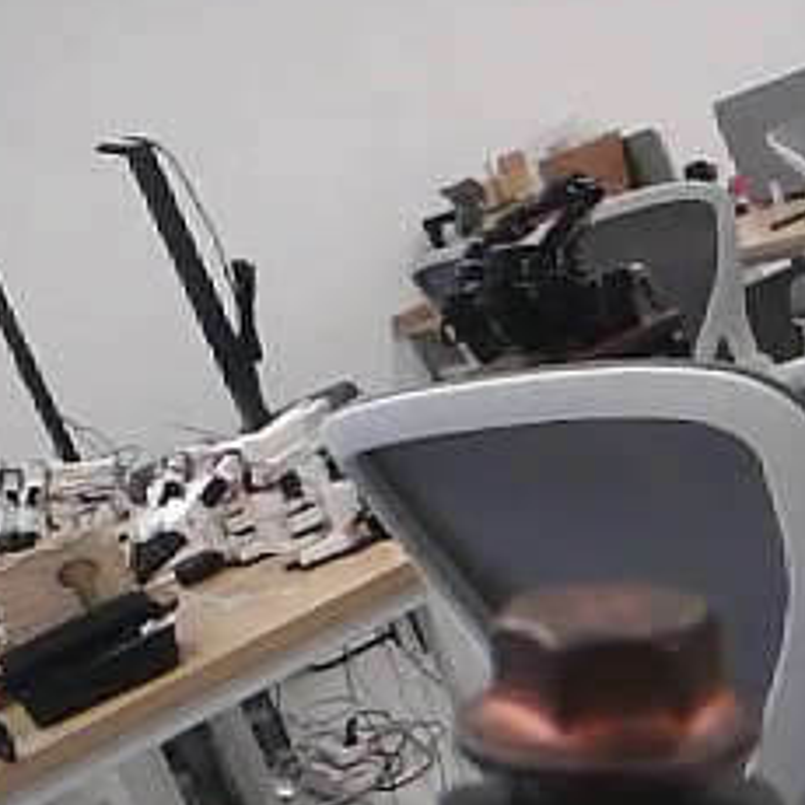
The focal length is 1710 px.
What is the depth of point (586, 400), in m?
1.047
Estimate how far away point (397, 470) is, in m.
1.287
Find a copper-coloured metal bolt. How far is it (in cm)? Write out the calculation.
Pixel: (607, 670)
Opposite edges: (496, 676), (727, 682)
Size in the image = sqrt((727 - 496)^2 + (682 - 676)^2) = 231 px
Physical size ≈ 1.5 cm
Depth = focal length * physical size / size in the image = 1710 * 1.5 / 231 = 11.1 cm
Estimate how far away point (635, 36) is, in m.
5.219
